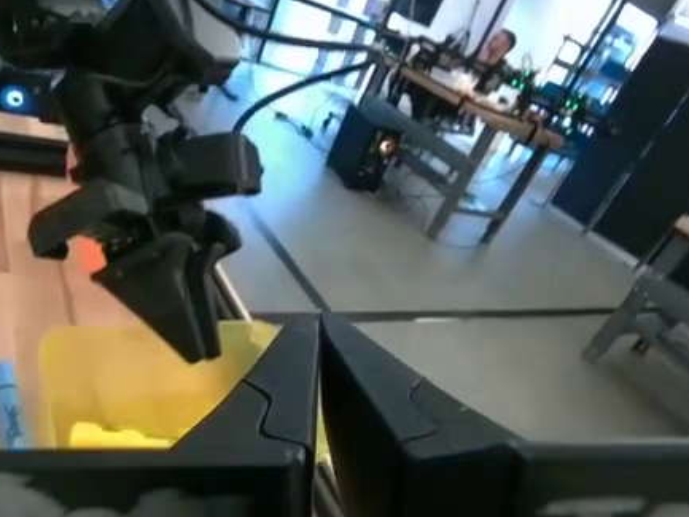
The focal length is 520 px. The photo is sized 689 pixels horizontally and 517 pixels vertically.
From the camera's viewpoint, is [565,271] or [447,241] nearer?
[447,241]

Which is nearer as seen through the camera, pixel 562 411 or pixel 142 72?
pixel 142 72

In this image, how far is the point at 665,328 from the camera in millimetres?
2762

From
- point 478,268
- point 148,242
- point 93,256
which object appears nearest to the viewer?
point 148,242

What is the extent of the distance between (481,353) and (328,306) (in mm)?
734

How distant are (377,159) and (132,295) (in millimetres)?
3288

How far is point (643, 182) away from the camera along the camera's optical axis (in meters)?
4.471

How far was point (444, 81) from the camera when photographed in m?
3.508

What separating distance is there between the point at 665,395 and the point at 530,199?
2.606 m

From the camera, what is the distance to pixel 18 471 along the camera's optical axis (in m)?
0.032

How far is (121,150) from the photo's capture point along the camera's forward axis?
307 mm

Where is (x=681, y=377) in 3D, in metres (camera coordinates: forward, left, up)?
(3.056, -1.807, -0.644)

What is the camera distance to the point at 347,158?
3544 mm

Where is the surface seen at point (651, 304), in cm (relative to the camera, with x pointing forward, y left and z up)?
(271.0, -147.0, -22.1)

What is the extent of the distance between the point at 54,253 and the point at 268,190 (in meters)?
2.783

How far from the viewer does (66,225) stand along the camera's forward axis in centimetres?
24.0

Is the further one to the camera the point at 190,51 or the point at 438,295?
the point at 438,295

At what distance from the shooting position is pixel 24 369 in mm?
364

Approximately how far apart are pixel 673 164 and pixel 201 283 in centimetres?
483.4

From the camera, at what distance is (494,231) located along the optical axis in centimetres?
369.7

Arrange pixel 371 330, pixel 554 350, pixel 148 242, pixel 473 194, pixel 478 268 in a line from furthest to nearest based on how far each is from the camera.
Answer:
pixel 473 194 → pixel 478 268 → pixel 554 350 → pixel 371 330 → pixel 148 242

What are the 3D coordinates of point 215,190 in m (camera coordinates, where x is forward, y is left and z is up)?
(0.328, 0.084, 0.044)

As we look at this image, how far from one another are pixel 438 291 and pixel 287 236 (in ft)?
2.734
